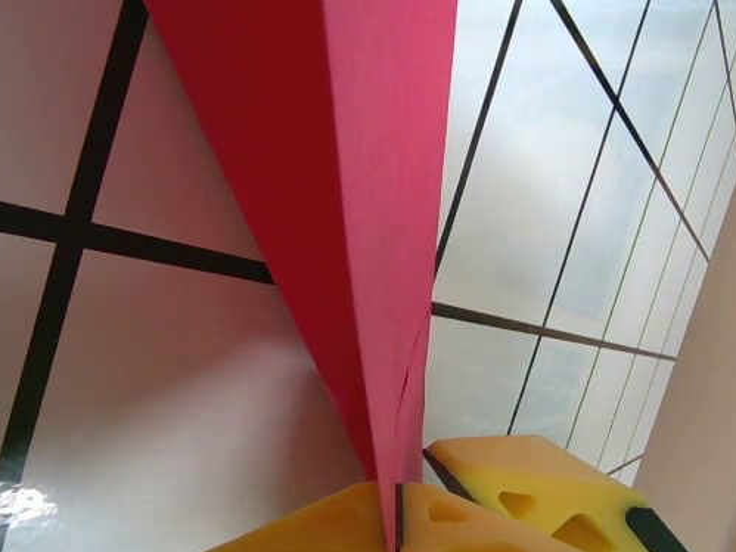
- Estimate depth: point (x=434, y=523). Measure in centimetres. Round it.
= 7
- Tell me the distance from the camera to point (x=505, y=295). Measure in centimetres. Round it.
= 21
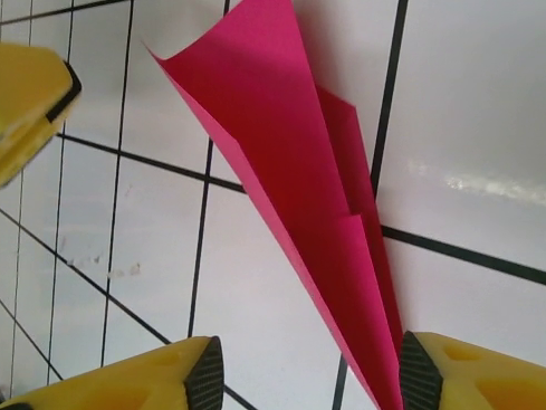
- Estimate depth: point (x=117, y=219). Measure in centimetres. Round it.
= 30
- Tell me the distance from the camera to point (x=498, y=162). Measure in centimetres. Round it.
= 13
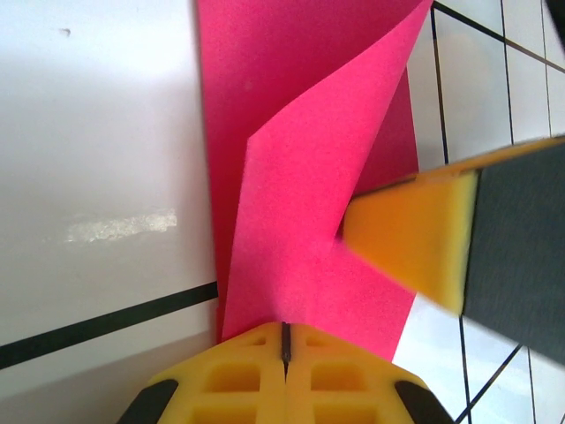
- Estimate depth: point (x=416, y=67). Measure in centimetres. Round it.
= 15
- Tell me the distance from the camera to point (x=241, y=122). Measure in centimetres. Round it.
= 9
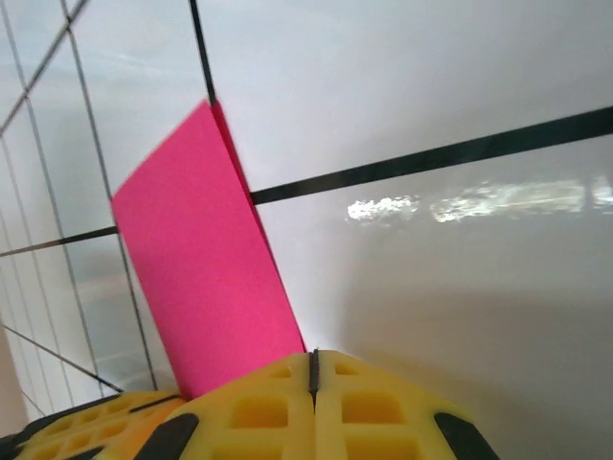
- Estimate depth: point (x=454, y=385). Measure in centimetres. Round it.
= 8
- Tell me the distance from the camera to point (x=412, y=206). Measure in centimetres. Round it.
= 8
